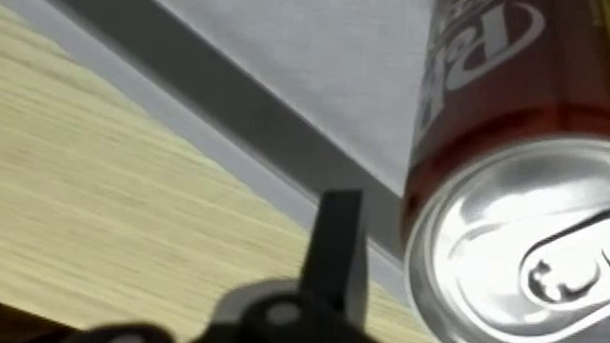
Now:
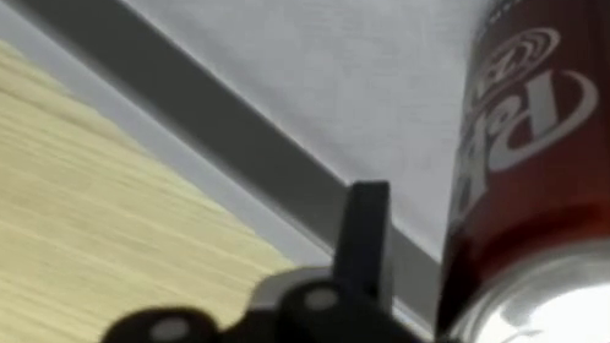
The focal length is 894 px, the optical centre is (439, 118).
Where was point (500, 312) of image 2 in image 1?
[456, 209]
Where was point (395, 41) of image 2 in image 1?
out of view
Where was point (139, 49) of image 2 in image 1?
[121, 5]
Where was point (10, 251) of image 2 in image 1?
[1, 208]
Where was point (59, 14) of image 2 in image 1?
out of view
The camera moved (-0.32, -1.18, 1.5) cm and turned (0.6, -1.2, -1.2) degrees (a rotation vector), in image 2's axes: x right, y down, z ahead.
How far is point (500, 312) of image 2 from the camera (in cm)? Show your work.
In image 1: (456, 209)
Lens distortion: small
Without the rotation = (456, 209) rotated by (-0.6, 1.2, 1.2) degrees = (473, 219)
Disparity in y = 219 - 312 = -93 px
Pixels from centre = 219 - 118 = 101 px
Depth = (focal length · move down - pixels from centre · move ahead) / disparity = (894 · (-1.18) - 101 · 1.5) / (-93) = (-1054.92 - 151.5) / (-93) = -1206.42 / (-93) = 13.0 cm
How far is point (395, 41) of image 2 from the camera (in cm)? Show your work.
In image 1: out of view, so can't triangulate
Estimated depth ≈ 22.4 cm
